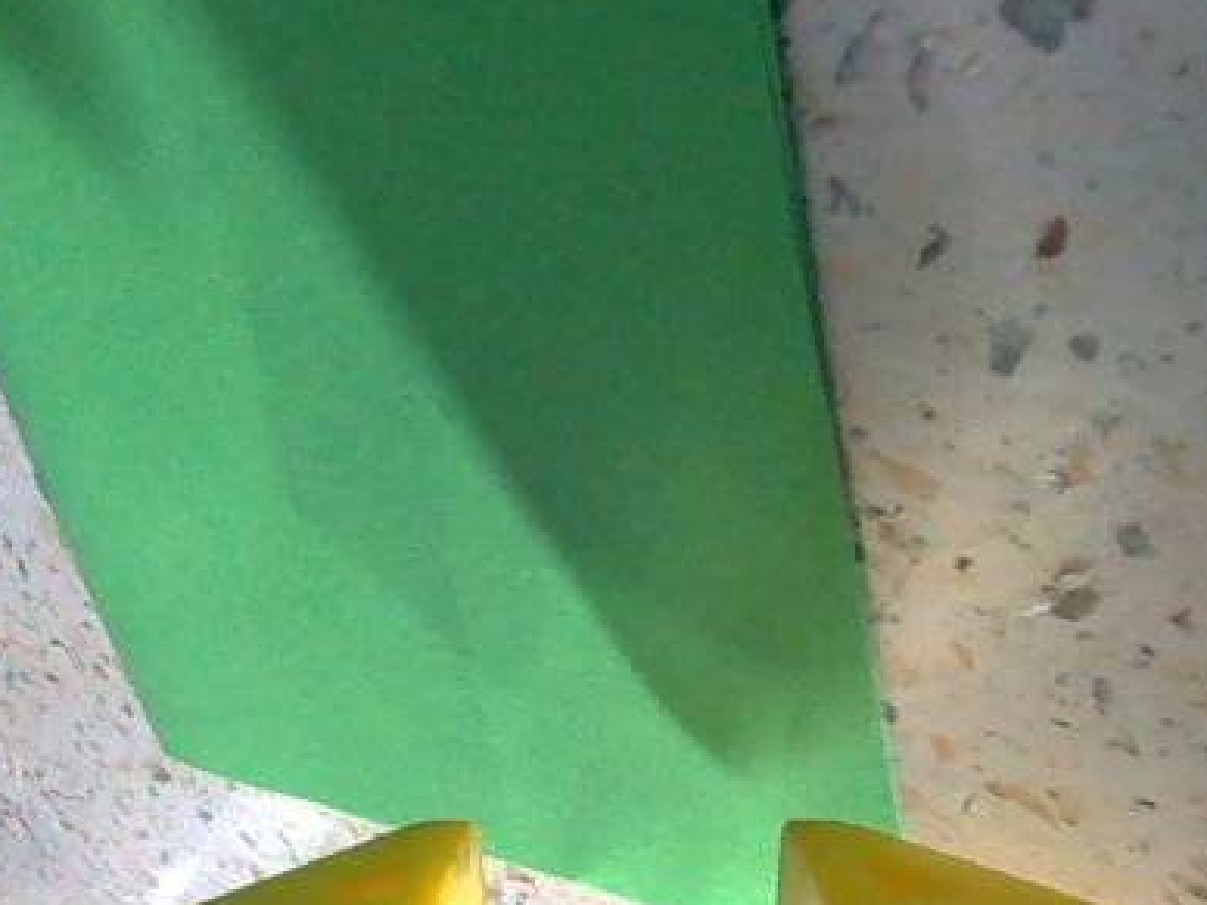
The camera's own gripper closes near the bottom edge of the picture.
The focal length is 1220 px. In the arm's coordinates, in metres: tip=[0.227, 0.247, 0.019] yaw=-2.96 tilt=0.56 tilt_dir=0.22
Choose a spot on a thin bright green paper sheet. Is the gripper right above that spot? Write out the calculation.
Thin bright green paper sheet: at (312, 29)
Going straight down, the gripper lands at: (698, 796)
Offset right in the picture ≈ -0.032 m
Offset up in the picture ≈ 0.059 m
Picture right, in the arm's axes = (cos(yaw), sin(yaw)) = (cos(-2.96), sin(-2.96)) = (-0.984, -0.181)
Picture up, in the arm's axes = (-sin(yaw), cos(yaw)) = (0.181, -0.984)
Move = offset right * picture right + offset up * picture up = -0.032 * (-0.984, -0.181) + 0.059 * (0.181, -0.984) = (0.042, -0.052) m
New position = tip + move = (0.227, 0.247) + (0.042, -0.052) = (0.269, 0.195) m
Length of the move = sqrt(0.042^2 + (-0.052)^2) = 0.067 m
Lined up (within 0.02 m)? 0.067 >= 0.02, so no
